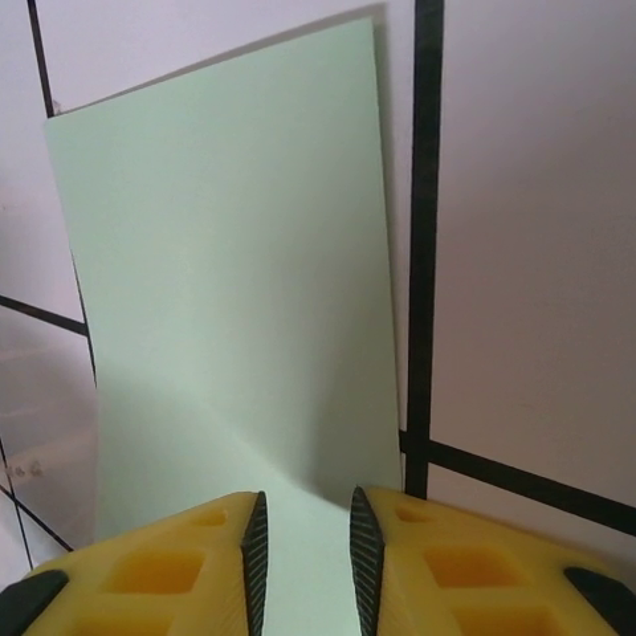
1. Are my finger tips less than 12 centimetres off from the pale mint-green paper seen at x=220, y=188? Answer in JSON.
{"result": true}
